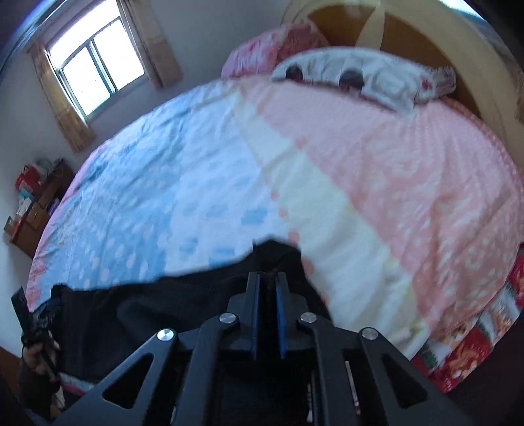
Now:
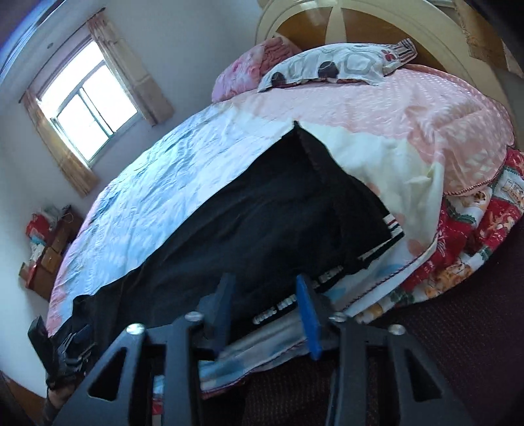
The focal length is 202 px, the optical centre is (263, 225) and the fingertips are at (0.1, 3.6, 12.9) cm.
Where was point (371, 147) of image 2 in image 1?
[367, 269]
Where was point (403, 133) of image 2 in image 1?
[415, 257]
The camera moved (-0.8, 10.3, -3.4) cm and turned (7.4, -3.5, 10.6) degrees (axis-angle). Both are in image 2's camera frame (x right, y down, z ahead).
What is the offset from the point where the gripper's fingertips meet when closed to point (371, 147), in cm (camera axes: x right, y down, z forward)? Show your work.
Same point in image 1: (367, 269)
Lens distortion: too large to triangulate
Depth ≈ 15.8 cm
Right of the camera ≈ 9.9 cm
Down from the camera ≈ -7.3 cm
Offset = (right, down, depth) − fingertips = (9.9, -7.3, 15.8) − (0.1, 3.6, 12.9) = (9.8, -10.9, 2.9) cm
Would closing now pinch that exact spot? no
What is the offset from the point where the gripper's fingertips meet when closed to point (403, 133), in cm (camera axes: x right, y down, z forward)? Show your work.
Same point in image 1: (415, 257)
Lens distortion: too large to triangulate
Depth ≈ 13.9 cm
Right of the camera ≈ 12.9 cm
Down from the camera ≈ -8.6 cm
Offset = (right, down, depth) − fingertips = (12.9, -8.6, 13.9) − (0.1, 3.6, 12.9) = (12.8, -12.2, 1.0) cm
Would closing now pinch that exact spot? no
